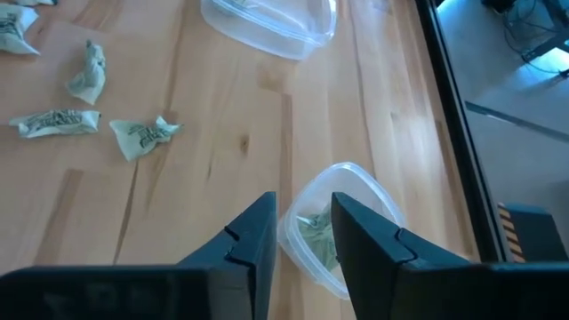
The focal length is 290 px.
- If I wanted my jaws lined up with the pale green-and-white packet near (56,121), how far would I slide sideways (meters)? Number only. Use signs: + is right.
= -0.172
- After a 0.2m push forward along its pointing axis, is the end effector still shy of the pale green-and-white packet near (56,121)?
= No
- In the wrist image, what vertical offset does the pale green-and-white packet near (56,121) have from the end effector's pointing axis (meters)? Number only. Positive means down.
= -0.009
